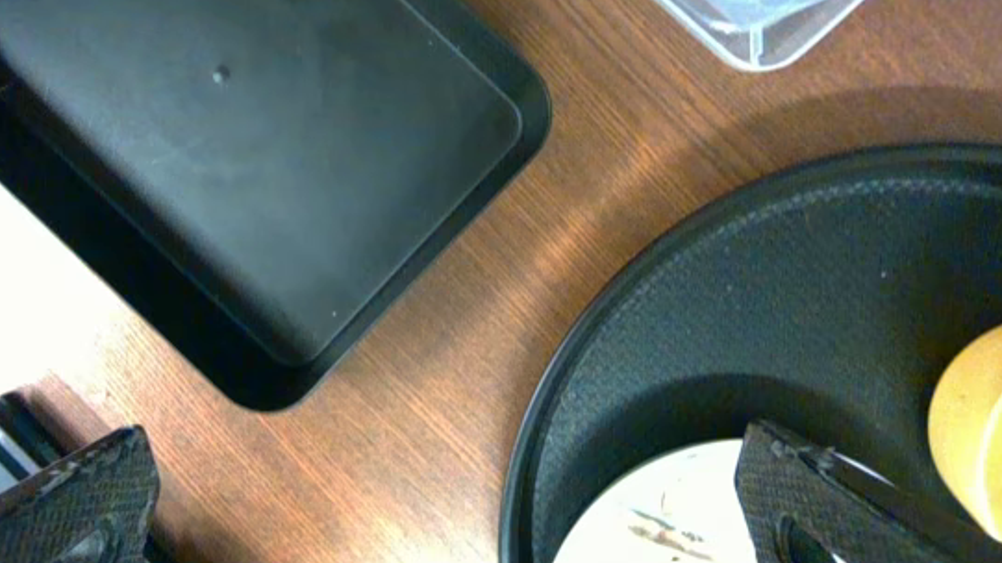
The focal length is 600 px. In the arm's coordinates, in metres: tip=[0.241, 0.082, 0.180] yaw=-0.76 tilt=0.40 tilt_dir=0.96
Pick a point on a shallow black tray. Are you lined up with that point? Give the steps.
Shallow black tray: at (793, 313)
Going straight down, the gripper lands at: (475, 291)
Offset right in the picture ≈ 0.146 m
Offset up in the picture ≈ -0.007 m
Picture right, in the arm's axes = (cos(yaw), sin(yaw)) = (cos(-0.76), sin(-0.76)) = (0.725, -0.689)
Picture up, in the arm's axes = (-sin(yaw), cos(yaw)) = (0.689, 0.725)
Move = offset right * picture right + offset up * picture up = 0.146 * (0.725, -0.689) + (-0.007) * (0.689, 0.725) = (0.101, -0.106) m
Goal = tip + move = (0.241, 0.082) + (0.101, -0.106) = (0.342, -0.024) m
Length of the move = sqrt(0.101^2 + (-0.106)^2) = 0.146 m
Lined up (within 0.02 m)? 0.146 >= 0.02, so no
